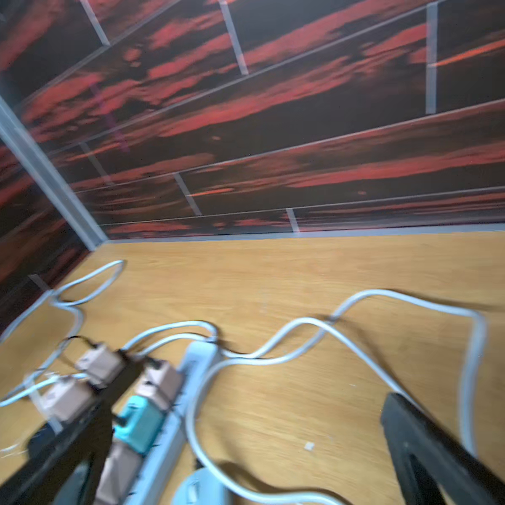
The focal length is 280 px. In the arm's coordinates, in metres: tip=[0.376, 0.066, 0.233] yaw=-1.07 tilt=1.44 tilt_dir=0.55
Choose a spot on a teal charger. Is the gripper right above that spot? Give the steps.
Teal charger: pixel (138, 422)
Spot straight below the gripper: below the image
Error right in the image ≈ -0.179 m
Error up in the image ≈ 0.097 m
Image right, in the arm's axes = (cos(yaw), sin(yaw)) = (cos(-1.07), sin(-1.07)) = (0.480, -0.877)
Image up, in the arm's axes = (-sin(yaw), cos(yaw)) = (0.877, 0.480)
Move = error right * image right + error up * image up = -0.179 * (0.480, -0.877) + 0.097 * (0.877, 0.480) = (-0.001, 0.204) m
Target = tip + move = (0.376, 0.066) + (-0.001, 0.204) = (0.375, 0.270) m
Length of the move = sqrt((-0.001)^2 + 0.204^2) = 0.204 m
Lined up (within 0.02 m)? 0.204 >= 0.02, so no
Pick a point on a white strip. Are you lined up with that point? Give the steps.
White strip: pixel (201, 354)
Spot straight below the gripper: below the image
Error right in the image ≈ -0.134 m
Error up in the image ≈ 0.190 m
Image right, in the arm's axes = (cos(yaw), sin(yaw)) = (cos(-1.07), sin(-1.07)) = (0.480, -0.877)
Image up, in the arm's axes = (-sin(yaw), cos(yaw)) = (0.877, 0.480)
Move = error right * image right + error up * image up = -0.134 * (0.480, -0.877) + 0.190 * (0.877, 0.480) = (0.102, 0.209) m
Target = tip + move = (0.376, 0.066) + (0.102, 0.209) = (0.478, 0.275) m
Length of the move = sqrt(0.102^2 + 0.209^2) = 0.233 m
Lined up (within 0.02 m)? 0.233 >= 0.02, so no
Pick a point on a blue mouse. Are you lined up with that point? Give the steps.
Blue mouse: pixel (198, 487)
Spot straight below the gripper: below the image
Error right in the image ≈ -0.123 m
Error up in the image ≈ 0.052 m
Image right, in the arm's axes = (cos(yaw), sin(yaw)) = (cos(-1.07), sin(-1.07)) = (0.480, -0.877)
Image up, in the arm's axes = (-sin(yaw), cos(yaw)) = (0.877, 0.480)
Move = error right * image right + error up * image up = -0.123 * (0.480, -0.877) + 0.052 * (0.877, 0.480) = (-0.013, 0.133) m
Target = tip + move = (0.376, 0.066) + (-0.013, 0.133) = (0.363, 0.199) m
Length of the move = sqrt((-0.013)^2 + 0.133^2) = 0.134 m
Lined up (within 0.02 m)? 0.134 >= 0.02, so no
